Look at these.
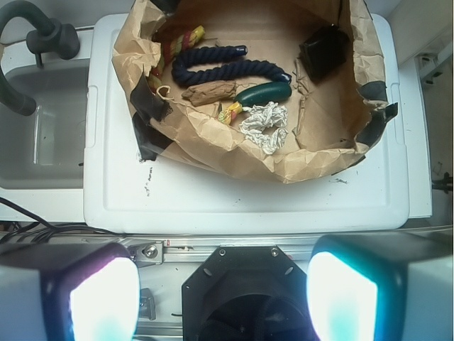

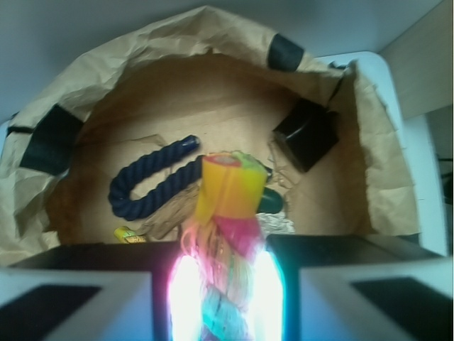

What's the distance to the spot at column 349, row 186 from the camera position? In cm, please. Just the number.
21.1
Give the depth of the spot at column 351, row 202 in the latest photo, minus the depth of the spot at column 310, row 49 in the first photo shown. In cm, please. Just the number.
-5.1
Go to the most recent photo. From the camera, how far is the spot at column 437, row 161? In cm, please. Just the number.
21.6
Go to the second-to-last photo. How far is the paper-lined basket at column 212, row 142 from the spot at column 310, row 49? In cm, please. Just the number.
17.8
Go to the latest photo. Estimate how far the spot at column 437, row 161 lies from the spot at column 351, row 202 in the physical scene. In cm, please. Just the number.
10.8
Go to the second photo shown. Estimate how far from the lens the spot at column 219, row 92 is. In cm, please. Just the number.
20.5
